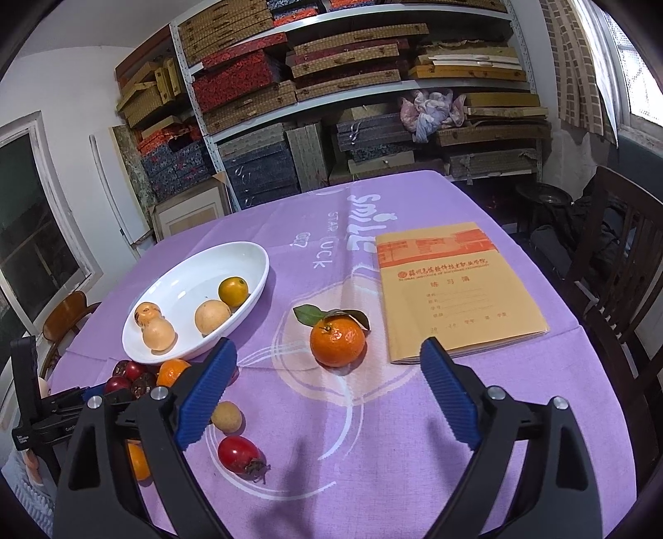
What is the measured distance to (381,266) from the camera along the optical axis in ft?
1.004

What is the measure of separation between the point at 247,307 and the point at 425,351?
0.208 m

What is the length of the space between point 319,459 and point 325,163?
1365mm

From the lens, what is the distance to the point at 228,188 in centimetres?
130.2

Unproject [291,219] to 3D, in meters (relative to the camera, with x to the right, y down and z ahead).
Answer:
(-0.078, -0.115, 0.538)

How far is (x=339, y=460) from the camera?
14.3cm

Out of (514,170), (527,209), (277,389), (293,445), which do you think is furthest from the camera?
(527,209)

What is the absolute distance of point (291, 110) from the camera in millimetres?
1100

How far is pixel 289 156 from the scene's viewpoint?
1.271m

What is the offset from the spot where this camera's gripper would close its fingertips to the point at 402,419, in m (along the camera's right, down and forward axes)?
(0.054, 0.071, 0.029)

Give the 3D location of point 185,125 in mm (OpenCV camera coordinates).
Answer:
(-1079, -1117, 1468)

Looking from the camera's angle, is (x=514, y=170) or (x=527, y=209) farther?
(x=527, y=209)

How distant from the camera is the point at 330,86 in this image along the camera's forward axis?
1.009m

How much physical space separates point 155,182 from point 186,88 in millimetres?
691

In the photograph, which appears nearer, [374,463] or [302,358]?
[374,463]

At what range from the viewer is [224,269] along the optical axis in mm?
404

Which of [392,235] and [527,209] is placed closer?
[392,235]

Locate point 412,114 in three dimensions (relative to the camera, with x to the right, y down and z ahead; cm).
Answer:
(41.7, -77.9, 103.2)

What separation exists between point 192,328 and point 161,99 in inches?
64.72

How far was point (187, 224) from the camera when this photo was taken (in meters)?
1.395

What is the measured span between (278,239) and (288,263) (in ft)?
0.326

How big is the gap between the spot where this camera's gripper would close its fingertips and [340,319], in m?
0.082

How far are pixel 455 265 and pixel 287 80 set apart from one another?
126.2 centimetres

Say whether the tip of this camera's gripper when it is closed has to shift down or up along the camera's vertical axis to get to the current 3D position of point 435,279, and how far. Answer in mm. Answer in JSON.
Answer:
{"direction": "up", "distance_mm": 29}

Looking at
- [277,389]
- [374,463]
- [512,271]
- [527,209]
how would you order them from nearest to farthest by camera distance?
[374,463]
[277,389]
[512,271]
[527,209]

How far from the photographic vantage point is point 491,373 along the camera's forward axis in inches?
6.35

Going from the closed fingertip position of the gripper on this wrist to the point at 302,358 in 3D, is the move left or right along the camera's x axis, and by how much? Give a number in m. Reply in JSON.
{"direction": "left", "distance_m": 0.025}
